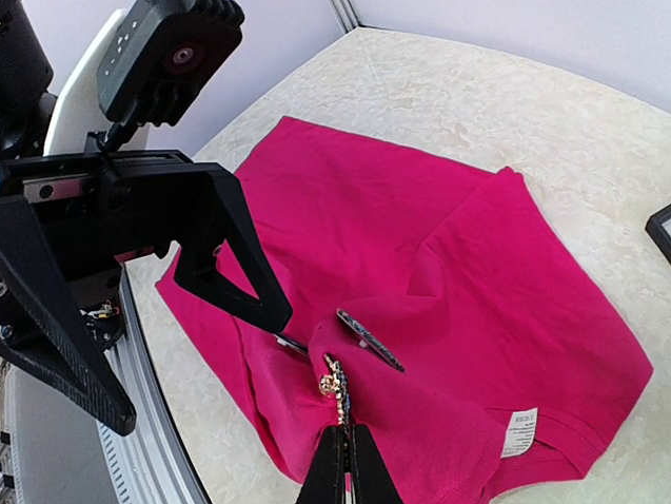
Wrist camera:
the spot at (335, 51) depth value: 68.8 cm
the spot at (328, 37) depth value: 75.5 cm
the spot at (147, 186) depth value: 13.5 cm
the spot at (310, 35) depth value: 72.7 cm
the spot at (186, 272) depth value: 18.0 cm
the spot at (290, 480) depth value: 6.5 cm
